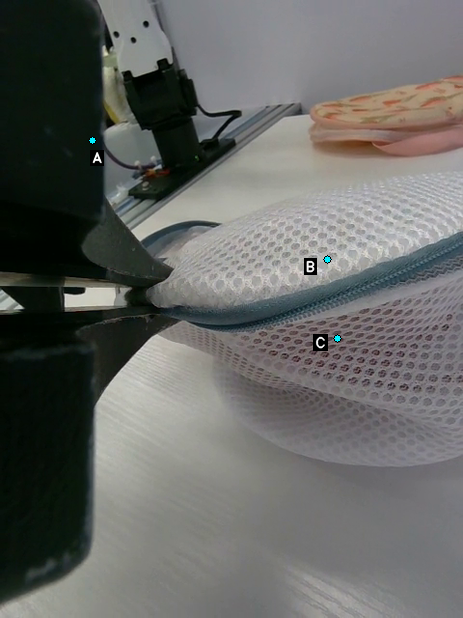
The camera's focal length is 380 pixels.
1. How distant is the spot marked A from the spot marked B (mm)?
82
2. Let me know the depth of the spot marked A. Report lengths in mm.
33
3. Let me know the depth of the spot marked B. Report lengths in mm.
105
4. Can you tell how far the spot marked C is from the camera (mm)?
132
